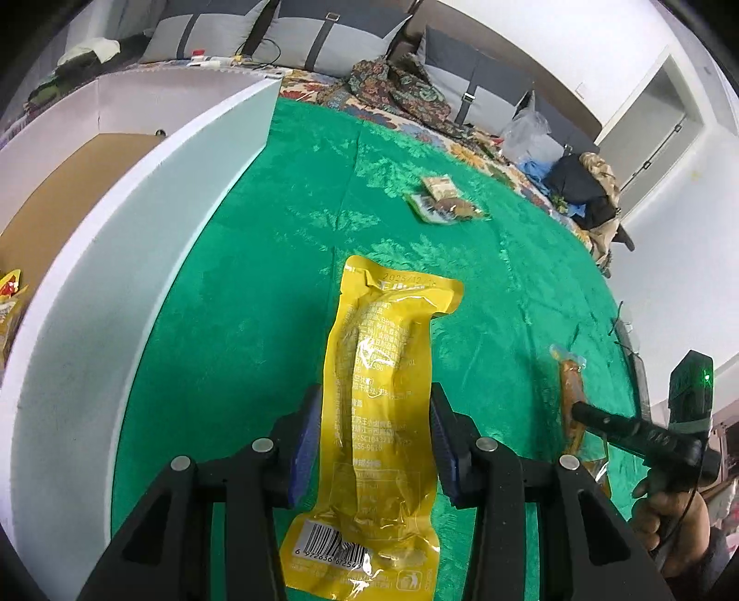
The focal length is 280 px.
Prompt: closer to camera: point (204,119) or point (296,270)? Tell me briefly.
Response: It's point (204,119).

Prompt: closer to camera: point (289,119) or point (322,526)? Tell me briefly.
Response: It's point (322,526).

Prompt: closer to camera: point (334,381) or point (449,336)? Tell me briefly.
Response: It's point (334,381).

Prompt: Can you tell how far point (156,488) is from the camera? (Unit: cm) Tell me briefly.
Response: 4.9 centimeters from the camera.

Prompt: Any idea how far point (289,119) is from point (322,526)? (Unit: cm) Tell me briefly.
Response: roughly 49.8 centimeters

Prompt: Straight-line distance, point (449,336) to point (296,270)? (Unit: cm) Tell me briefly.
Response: It's about 14.4 centimeters.

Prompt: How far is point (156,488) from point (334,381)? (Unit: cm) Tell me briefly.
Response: Best guess: 8.1 centimeters.

